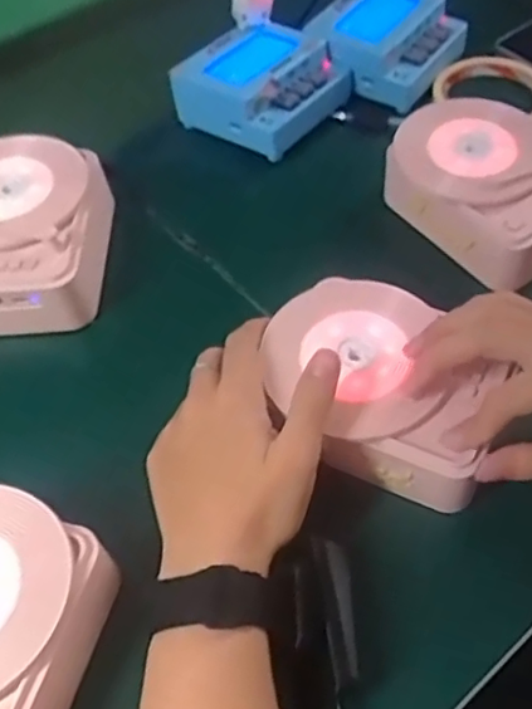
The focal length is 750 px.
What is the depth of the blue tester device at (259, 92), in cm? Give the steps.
Endpoints: (187, 128), (299, 30)
True size ~ 11.5 cm
Apparent size = sqrt((299 - 187)**2 + (128 - 30)**2) = 149 px
Depth = focal length * true size / apparent size = 750 * 11.5 / 149 = 57.9 cm
